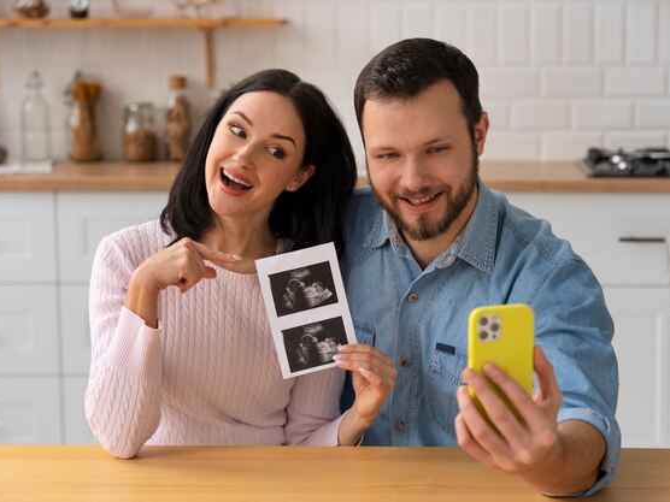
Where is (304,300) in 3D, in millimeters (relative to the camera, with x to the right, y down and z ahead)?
(-51, 81, 1933)

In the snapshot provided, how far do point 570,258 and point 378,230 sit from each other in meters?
0.40

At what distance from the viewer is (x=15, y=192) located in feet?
12.5

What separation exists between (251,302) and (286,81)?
0.43m

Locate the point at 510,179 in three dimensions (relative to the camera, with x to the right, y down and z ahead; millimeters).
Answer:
(557, -226, 3728)

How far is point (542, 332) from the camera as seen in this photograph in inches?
74.0

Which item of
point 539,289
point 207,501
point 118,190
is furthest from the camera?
point 118,190

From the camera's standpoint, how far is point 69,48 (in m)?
4.44

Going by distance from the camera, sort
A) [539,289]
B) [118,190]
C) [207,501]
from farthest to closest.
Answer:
[118,190], [539,289], [207,501]

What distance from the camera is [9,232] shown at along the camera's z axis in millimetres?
3849

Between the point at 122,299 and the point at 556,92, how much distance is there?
261cm

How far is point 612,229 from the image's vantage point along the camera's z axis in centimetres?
373

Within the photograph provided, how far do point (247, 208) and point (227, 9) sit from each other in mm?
2326

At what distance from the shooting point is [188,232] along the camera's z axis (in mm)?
2269

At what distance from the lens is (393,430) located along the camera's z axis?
2131 mm

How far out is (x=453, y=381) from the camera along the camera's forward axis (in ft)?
6.77

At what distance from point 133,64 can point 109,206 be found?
835mm

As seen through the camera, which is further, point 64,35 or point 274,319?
point 64,35

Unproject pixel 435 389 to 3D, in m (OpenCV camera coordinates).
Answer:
(0.18, 0.25, 2.08)

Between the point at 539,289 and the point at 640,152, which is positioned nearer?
the point at 539,289

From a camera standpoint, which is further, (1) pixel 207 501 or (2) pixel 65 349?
(2) pixel 65 349

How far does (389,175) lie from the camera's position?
6.69 feet

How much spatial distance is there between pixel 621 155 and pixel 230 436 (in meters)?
2.13
